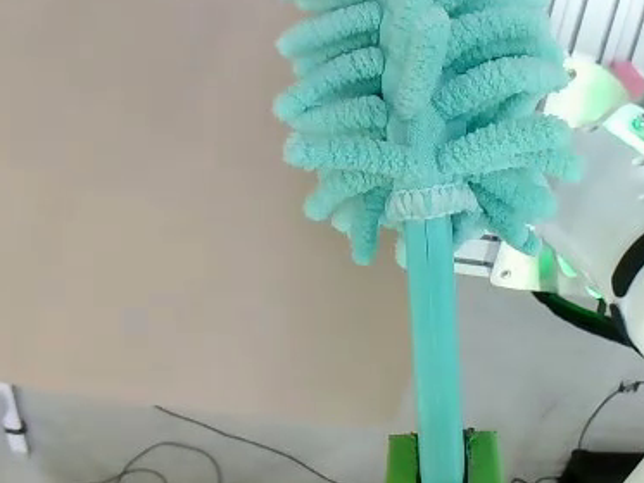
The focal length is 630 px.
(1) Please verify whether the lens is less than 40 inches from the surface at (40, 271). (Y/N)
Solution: Y
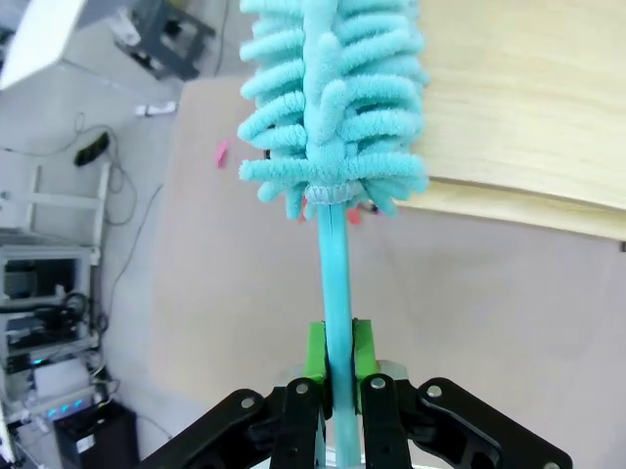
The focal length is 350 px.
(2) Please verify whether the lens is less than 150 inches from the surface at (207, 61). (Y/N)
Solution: Y
